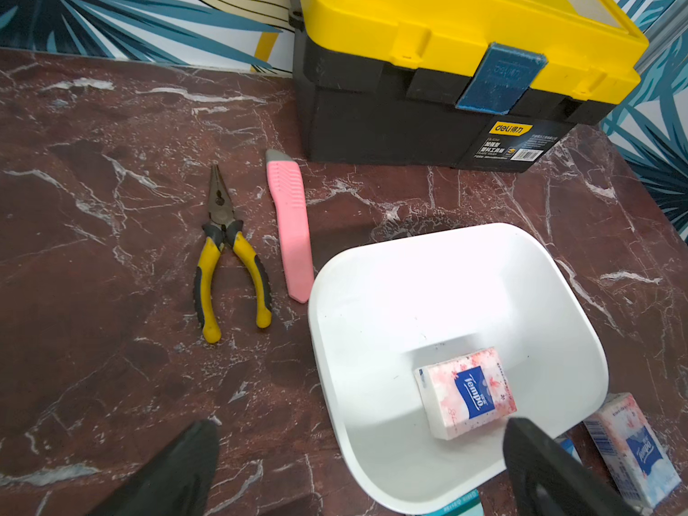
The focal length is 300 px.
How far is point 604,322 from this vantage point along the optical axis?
0.358 metres

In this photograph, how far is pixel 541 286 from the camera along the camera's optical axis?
11.64 inches

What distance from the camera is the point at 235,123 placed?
0.348 metres

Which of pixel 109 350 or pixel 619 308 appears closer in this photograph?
pixel 109 350

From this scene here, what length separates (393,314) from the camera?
0.287 meters

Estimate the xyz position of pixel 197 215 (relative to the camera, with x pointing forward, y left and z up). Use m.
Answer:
(0.288, 0.134, 0.036)

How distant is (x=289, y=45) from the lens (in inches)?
15.89

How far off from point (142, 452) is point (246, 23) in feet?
1.365

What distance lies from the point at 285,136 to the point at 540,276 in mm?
310

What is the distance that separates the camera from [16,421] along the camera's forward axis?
0.199 meters

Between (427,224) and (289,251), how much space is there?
169mm

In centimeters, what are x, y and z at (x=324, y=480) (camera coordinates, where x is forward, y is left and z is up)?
(22.2, 1.3, -15.2)

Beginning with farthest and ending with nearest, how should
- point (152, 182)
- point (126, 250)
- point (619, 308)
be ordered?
point (619, 308) → point (152, 182) → point (126, 250)

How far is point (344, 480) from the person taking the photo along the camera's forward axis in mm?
225

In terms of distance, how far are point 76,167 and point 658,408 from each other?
0.636 meters

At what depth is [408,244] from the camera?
254 millimetres

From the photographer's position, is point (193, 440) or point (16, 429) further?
point (16, 429)

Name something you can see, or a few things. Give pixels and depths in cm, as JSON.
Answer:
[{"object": "pink utility knife", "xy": [290, 228], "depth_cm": 29.3}]
